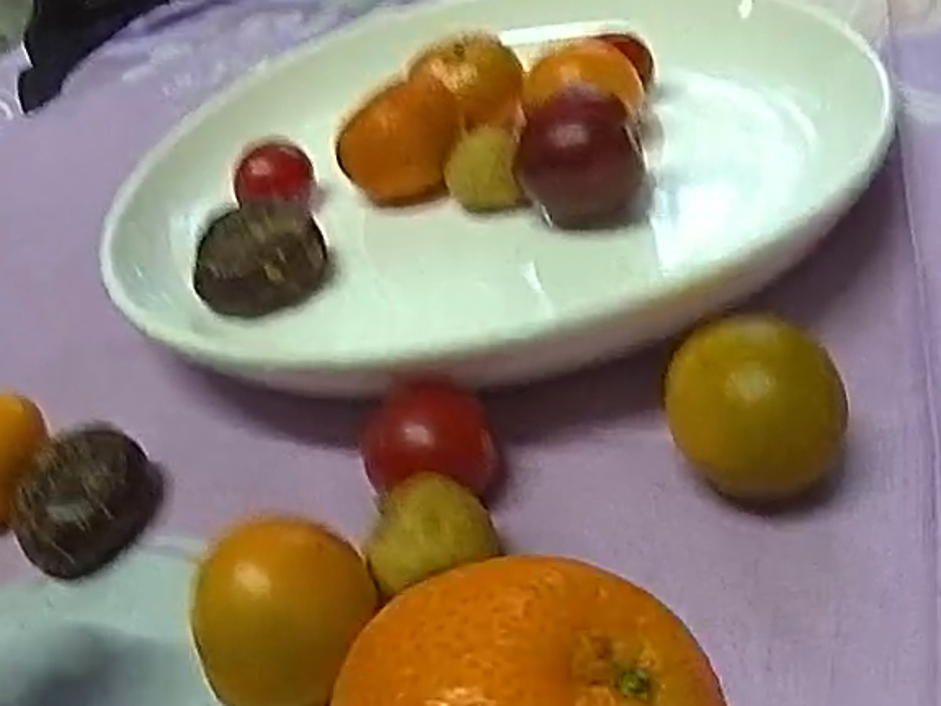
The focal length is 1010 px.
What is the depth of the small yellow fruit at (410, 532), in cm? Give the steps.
Real size ≈ 2.5 cm
Edge pixels: (367, 549), (481, 504)
Apparent size = √((481 − 367)² + (549 − 504)²) = 123 px
Distance from the camera = focal length × real size / apparent size = 1010 × 2.5 / 123 = 20.5 cm
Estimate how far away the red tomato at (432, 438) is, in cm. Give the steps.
Real size ≈ 3.0 cm
Edge pixels: (362, 436), (494, 440)
Apparent size = √((494 − 362)² + (440 − 436)²) = 132 px
Distance from the camera = focal length × real size / apparent size = 1010 × 3.0 / 132 = 23.0 cm
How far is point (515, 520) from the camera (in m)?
0.227
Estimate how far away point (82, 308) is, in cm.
34.0
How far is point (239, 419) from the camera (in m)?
0.274
